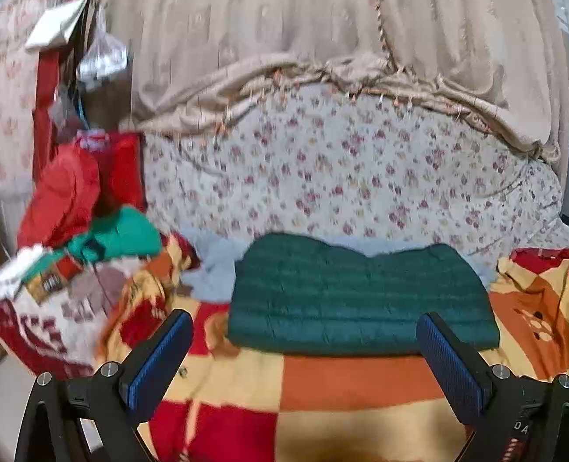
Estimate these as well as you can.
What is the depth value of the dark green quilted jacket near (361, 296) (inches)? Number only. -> 15.3
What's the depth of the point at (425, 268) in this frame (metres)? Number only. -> 0.481
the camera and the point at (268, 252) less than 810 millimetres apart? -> Yes.
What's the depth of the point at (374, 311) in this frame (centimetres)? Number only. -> 36.2
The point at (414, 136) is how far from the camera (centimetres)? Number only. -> 69.9
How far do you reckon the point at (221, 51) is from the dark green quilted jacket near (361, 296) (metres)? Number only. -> 0.966
